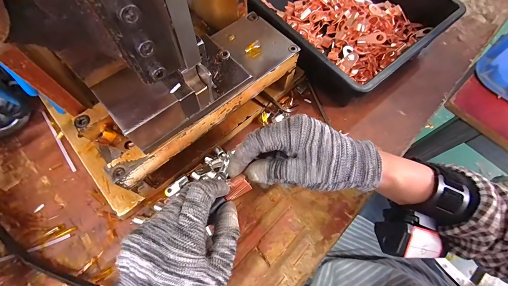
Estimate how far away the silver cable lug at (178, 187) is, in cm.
28.5
